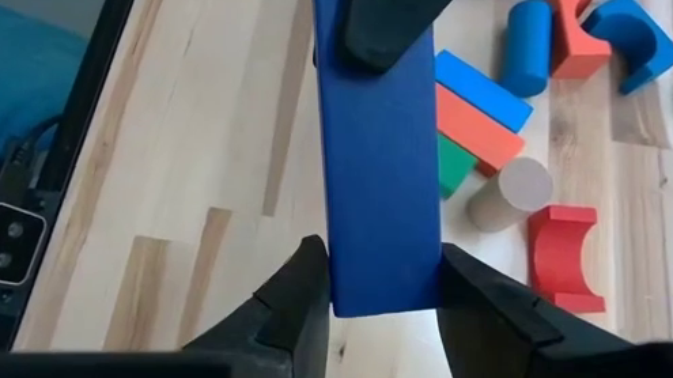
The extra depth of point (200, 185) over the blue bar at (378, 142) is 20.3 cm.
Taking depth into account, the blue bar at (378, 142) and point (568, 60) are 26.5 cm apart.
Along the camera's viewing axis, point (532, 150) is 30.2 cm out.
From the lens, point (608, 129) is about 30.6 cm away.
The range from the camera to point (61, 142) is 30.4 cm.
Measured from the camera, point (283, 154) is 30.2 cm away.
The estimated depth of point (628, 309) from the camera is 27.1 cm.
Going straight from point (628, 309) to point (283, 154) covers 24.2 cm.
